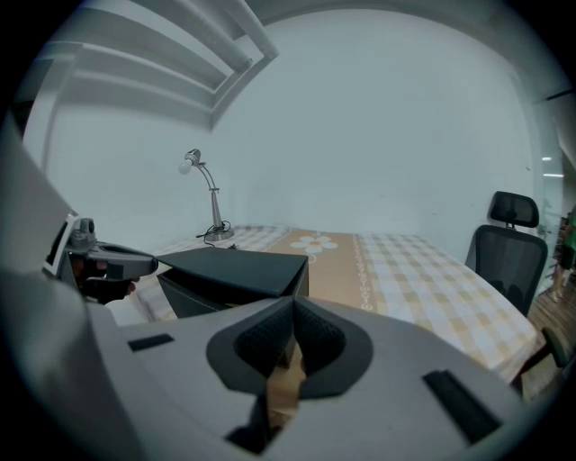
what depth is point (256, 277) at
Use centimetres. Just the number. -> 12.3
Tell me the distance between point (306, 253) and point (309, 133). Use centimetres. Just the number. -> 56.1
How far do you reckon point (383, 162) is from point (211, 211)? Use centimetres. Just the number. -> 103.3
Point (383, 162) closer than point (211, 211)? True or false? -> true
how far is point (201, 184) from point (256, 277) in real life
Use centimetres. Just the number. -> 90.5
